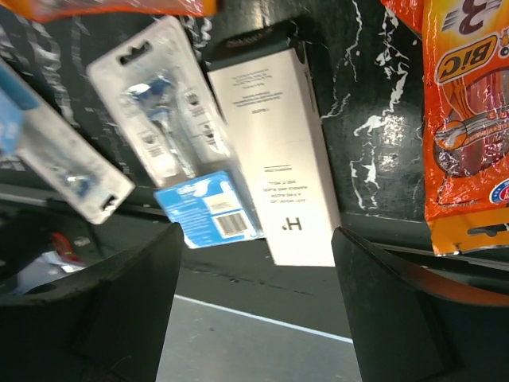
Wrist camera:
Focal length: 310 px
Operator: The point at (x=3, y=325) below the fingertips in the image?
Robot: Yes.
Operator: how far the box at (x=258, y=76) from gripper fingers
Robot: About 97 mm.
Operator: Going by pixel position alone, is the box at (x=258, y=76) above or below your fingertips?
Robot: Above.
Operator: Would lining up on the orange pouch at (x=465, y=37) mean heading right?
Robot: Yes.
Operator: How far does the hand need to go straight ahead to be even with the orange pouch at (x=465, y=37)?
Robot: About 73 mm.
